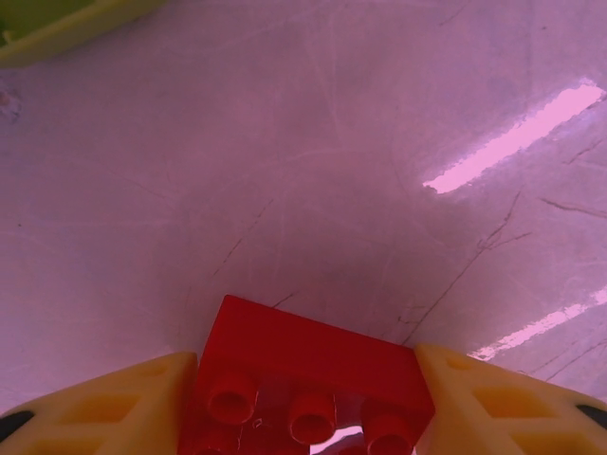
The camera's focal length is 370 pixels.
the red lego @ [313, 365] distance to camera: 3.0 inches
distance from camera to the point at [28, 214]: 3.3 inches
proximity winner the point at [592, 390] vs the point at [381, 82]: the point at [381, 82]
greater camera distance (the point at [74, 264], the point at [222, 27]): the point at [74, 264]
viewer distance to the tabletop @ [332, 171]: 3.0 inches
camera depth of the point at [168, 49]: 2.7 inches
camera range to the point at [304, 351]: 3.1 inches
